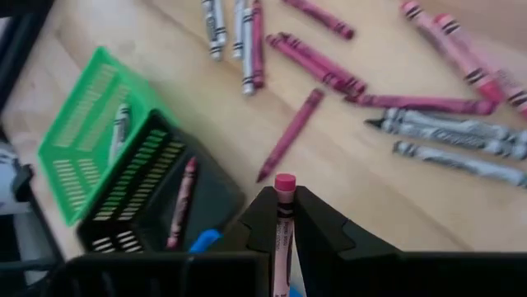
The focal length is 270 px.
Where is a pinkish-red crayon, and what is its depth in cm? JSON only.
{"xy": [308, 108], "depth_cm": 21.4}
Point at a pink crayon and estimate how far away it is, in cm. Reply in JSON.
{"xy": [356, 86], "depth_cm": 20.0}
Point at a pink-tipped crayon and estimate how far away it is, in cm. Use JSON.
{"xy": [482, 107], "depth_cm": 16.3}
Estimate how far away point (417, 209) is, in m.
0.177
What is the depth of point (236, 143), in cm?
24.8
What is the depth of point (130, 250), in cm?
27.1
